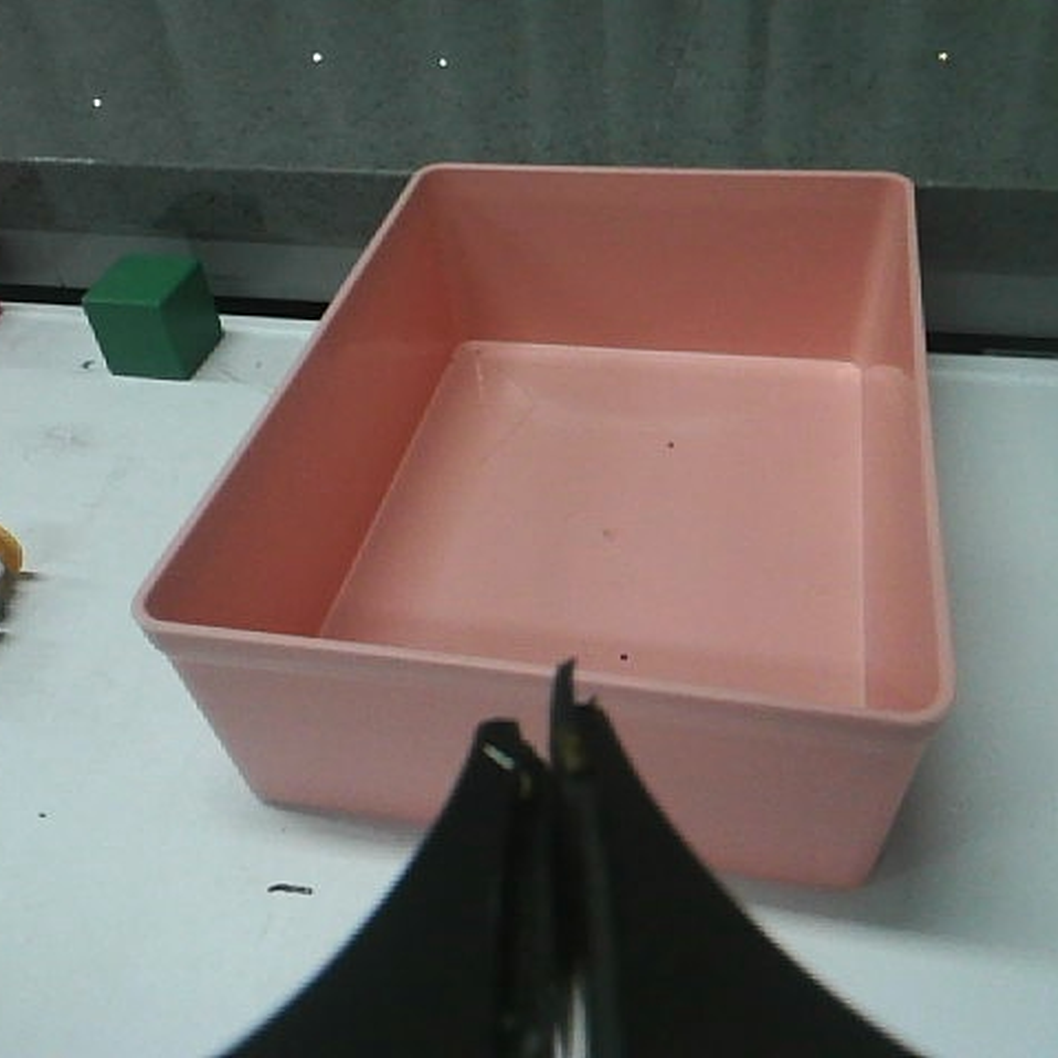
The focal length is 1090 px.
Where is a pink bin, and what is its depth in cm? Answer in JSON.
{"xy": [604, 416], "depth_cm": 55.2}
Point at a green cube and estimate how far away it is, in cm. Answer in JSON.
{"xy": [151, 312], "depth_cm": 58.2}
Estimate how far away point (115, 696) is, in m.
0.442
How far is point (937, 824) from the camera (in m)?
0.371
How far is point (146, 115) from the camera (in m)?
0.651
